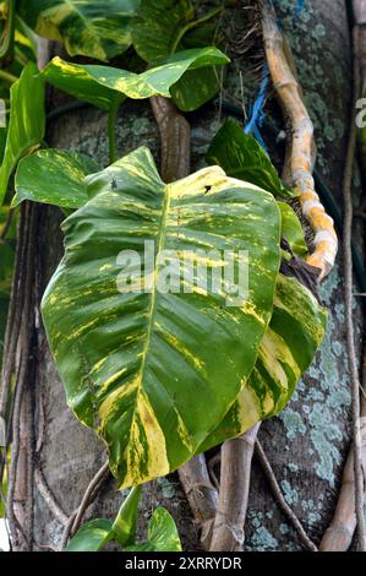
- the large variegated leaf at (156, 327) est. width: 0.29 metres
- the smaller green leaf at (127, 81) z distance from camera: 2.03 metres
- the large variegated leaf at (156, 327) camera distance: 1.72 metres
